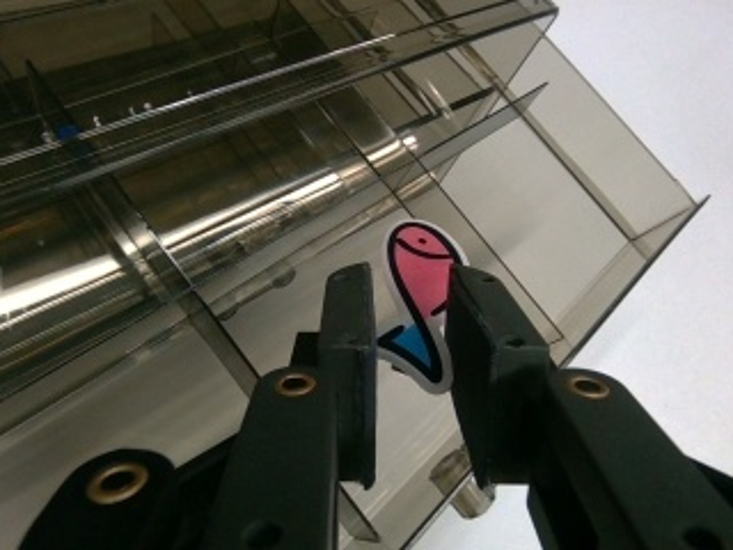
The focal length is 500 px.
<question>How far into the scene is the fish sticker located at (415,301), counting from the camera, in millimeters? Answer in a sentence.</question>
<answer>Seen from the camera, the fish sticker located at (415,301) lies at a depth of 98 mm.</answer>
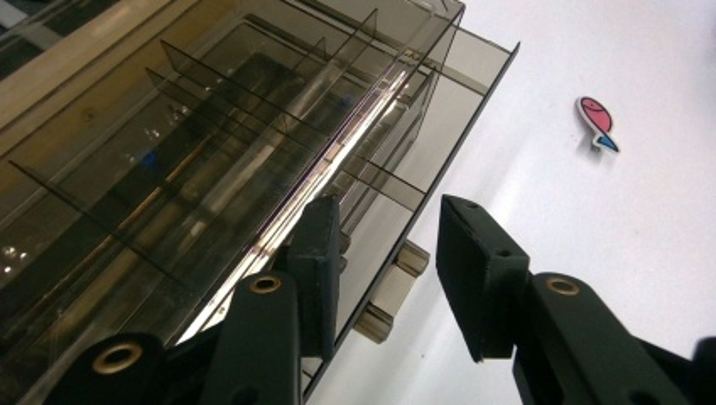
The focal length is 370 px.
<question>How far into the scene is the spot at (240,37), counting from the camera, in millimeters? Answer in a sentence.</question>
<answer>Seen from the camera, the spot at (240,37) lies at a depth of 223 mm.</answer>
